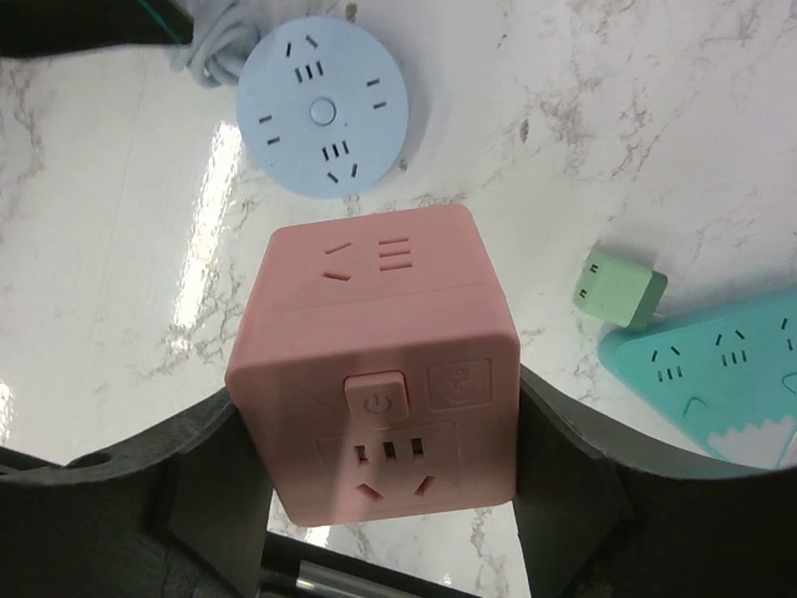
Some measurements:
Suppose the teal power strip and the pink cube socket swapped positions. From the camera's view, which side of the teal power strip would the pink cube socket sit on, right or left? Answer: right
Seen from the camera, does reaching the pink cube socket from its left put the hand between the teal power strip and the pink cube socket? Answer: no
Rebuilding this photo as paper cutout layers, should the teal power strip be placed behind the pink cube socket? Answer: yes
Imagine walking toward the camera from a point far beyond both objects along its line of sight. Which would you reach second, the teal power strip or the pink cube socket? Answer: the pink cube socket
